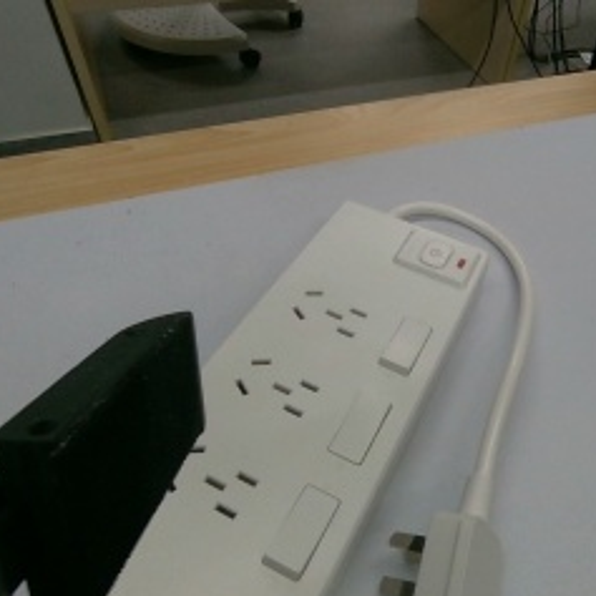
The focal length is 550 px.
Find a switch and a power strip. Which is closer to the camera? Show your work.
Switch: at (287, 554), depth ≈ 17.6 cm
Power strip: at (318, 375), depth ≈ 22.6 cm
Depths: 17.6 < 22.6
Answer: switch
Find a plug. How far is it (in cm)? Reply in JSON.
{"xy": [458, 549], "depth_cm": 17.4}
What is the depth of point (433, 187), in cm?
35.7
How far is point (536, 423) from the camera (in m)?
0.248
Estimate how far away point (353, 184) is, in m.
0.351
